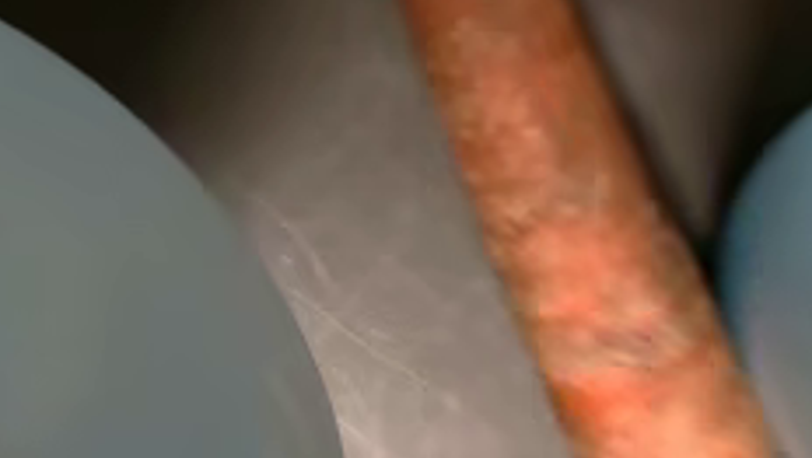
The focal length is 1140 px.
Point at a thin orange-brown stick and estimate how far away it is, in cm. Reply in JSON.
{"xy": [652, 400], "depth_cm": 14.9}
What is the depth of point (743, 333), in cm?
15.5
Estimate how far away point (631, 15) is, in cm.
15.8
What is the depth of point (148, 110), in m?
0.16
